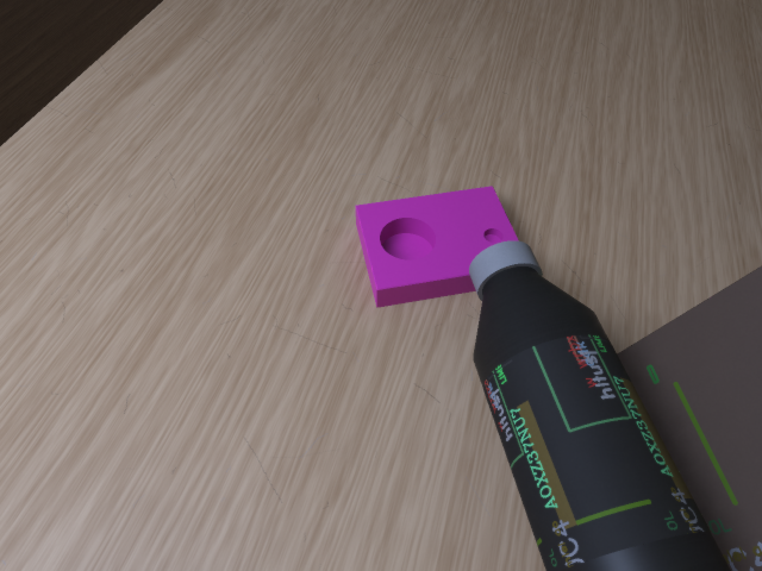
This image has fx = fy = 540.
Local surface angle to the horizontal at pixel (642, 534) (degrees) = 11
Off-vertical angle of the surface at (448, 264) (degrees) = 90
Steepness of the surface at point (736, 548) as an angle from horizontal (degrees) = 60
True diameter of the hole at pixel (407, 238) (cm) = 3
